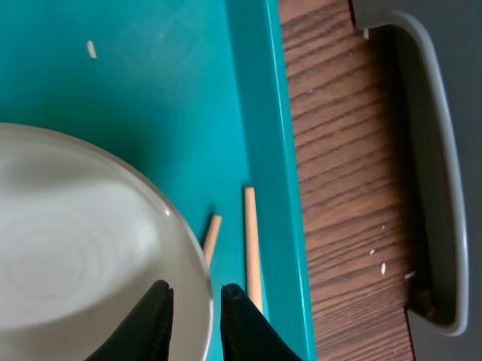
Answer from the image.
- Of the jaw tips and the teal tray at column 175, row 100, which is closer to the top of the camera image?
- The teal tray at column 175, row 100 is closer to the top edge than the jaw tips.
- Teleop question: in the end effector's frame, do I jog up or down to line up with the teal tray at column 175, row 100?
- It's up.
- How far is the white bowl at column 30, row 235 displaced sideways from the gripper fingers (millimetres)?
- Should be 65 mm to the left.
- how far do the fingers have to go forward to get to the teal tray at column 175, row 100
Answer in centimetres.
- The teal tray at column 175, row 100 is 6.5 cm ahead.
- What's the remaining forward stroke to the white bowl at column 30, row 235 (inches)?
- 1.4 in along the approach axis.
